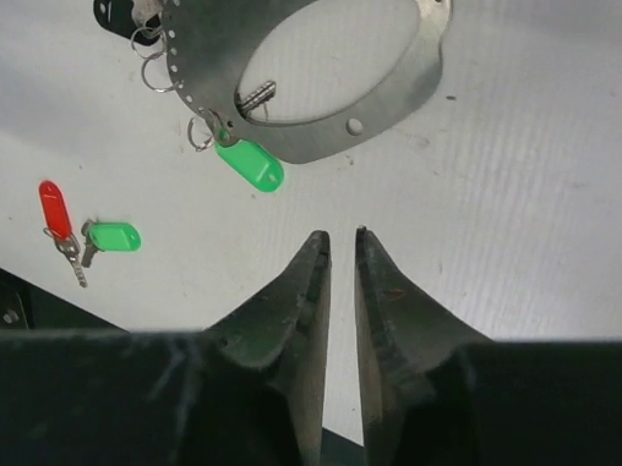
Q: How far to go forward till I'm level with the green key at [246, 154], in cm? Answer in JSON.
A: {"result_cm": 11.9}
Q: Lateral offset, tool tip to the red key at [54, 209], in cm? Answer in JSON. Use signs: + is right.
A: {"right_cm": -22.2}
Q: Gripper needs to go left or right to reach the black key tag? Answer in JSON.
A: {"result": "left"}
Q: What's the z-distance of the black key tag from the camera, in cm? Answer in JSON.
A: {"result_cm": 29.7}
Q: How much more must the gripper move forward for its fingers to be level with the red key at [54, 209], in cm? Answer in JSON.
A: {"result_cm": 15.6}
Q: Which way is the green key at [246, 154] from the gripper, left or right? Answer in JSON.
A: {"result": "left"}
